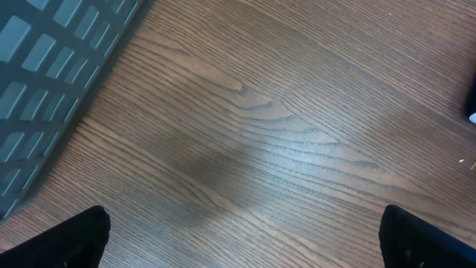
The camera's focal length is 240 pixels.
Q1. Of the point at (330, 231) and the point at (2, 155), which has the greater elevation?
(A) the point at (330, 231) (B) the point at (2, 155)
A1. (B) the point at (2, 155)

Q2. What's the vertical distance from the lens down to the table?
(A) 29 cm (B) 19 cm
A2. (A) 29 cm

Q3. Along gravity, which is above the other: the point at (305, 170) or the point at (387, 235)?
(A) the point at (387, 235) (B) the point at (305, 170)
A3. (A) the point at (387, 235)

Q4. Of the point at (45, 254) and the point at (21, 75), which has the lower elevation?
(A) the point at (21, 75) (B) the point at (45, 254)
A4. (A) the point at (21, 75)

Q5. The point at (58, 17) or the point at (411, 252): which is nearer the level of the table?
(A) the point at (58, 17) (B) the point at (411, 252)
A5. (A) the point at (58, 17)

